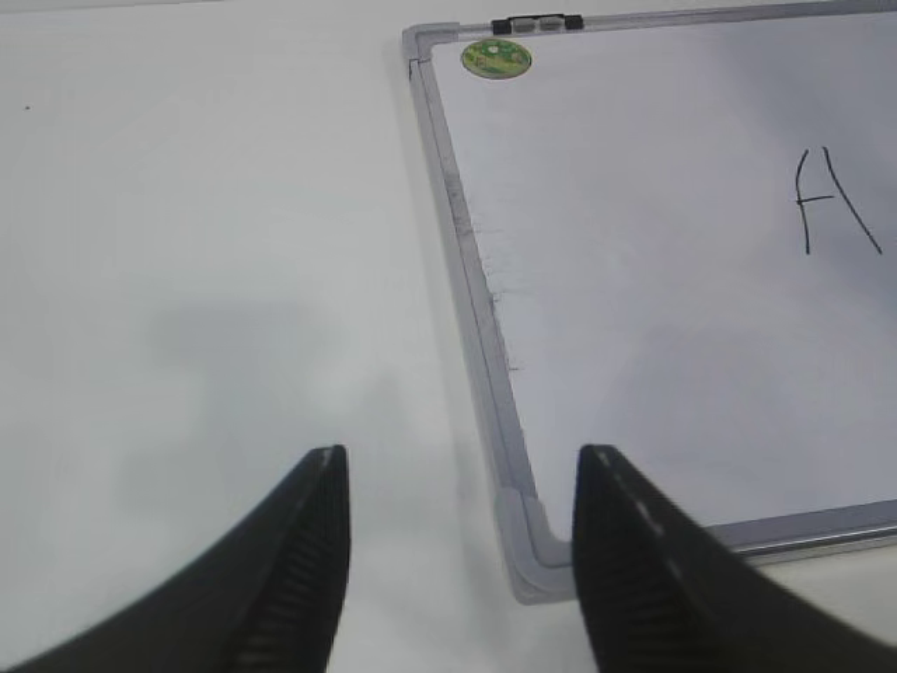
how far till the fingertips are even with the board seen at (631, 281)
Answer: 27.9 cm along the approach axis.
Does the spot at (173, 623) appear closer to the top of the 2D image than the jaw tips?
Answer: No.
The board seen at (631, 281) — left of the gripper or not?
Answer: no
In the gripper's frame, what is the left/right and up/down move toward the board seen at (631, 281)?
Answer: Move the gripper 10.2 cm right and 5.3 cm down.
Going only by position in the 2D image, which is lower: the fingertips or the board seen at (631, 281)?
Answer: The fingertips are lower in the 2D image.
